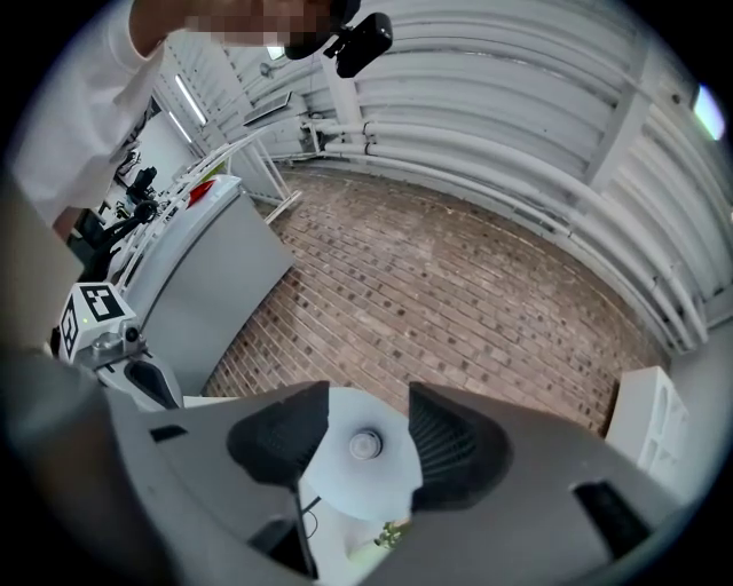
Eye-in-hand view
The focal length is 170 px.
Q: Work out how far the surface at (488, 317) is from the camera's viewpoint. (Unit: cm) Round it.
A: 73
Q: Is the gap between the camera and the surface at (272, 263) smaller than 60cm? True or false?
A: false
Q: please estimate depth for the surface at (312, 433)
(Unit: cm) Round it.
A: 7
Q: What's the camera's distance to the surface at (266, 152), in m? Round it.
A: 0.92
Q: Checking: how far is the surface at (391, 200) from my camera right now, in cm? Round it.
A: 116
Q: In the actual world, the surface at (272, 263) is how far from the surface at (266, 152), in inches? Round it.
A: 34
